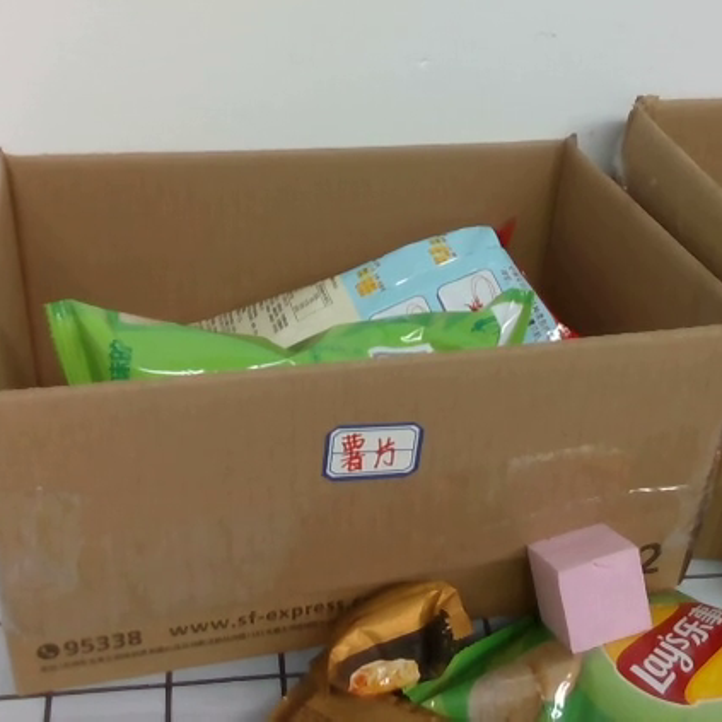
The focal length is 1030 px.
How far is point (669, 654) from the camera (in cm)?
43.2
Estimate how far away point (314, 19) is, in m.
0.533
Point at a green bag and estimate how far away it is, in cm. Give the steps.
Pixel: (104, 345)
Endpoints: (56, 343), (527, 330)
Apparent span = √((527 − 56)² + (343 − 330)²) = 471 px
Real span ≈ 20.1 cm
Distance = focal length × real span ÷ apparent span = 1030 × 20.1 ÷ 471 = 44.0 cm
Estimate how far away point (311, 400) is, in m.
0.375
